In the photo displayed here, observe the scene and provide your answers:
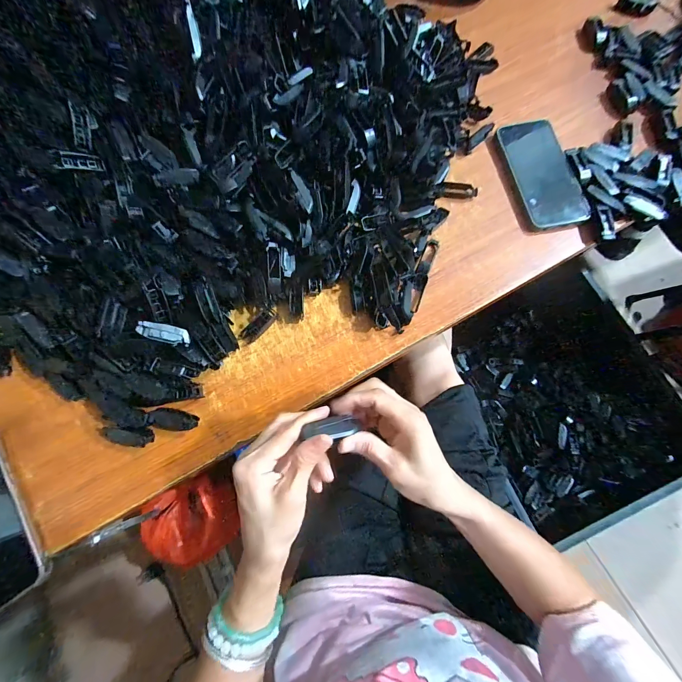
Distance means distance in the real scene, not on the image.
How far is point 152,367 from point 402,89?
1.480ft

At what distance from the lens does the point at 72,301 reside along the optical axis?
317 millimetres

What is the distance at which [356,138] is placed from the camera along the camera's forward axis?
363 millimetres

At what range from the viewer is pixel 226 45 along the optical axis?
0.350 meters

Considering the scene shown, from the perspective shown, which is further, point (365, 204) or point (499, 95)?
point (499, 95)

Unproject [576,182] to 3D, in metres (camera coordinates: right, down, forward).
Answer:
(0.305, -0.205, 0.398)

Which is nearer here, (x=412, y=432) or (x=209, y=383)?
(x=412, y=432)

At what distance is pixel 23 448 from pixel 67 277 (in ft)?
0.632

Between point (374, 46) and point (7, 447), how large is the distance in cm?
62.1

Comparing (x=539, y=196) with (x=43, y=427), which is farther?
(x=539, y=196)

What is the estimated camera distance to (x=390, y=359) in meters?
0.357

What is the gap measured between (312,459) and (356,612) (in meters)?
0.245

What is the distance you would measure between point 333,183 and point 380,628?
1.628ft

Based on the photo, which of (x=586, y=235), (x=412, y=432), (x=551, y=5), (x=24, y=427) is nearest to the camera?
(x=412, y=432)

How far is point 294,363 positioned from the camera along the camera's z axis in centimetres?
35.6

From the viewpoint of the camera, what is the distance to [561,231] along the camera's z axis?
391mm

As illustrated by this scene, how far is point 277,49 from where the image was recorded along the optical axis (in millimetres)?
354

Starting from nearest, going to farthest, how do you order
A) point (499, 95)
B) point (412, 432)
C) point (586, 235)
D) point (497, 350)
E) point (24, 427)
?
point (412, 432)
point (24, 427)
point (586, 235)
point (499, 95)
point (497, 350)

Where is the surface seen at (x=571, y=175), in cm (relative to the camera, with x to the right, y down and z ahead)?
(30.0, -21.5, 40.1)

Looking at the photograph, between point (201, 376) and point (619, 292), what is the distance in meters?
1.257

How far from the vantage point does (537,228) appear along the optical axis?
0.392 meters

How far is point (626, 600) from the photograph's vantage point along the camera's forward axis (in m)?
0.790

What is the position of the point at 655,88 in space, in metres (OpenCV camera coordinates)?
(0.441, -0.353, 0.430)
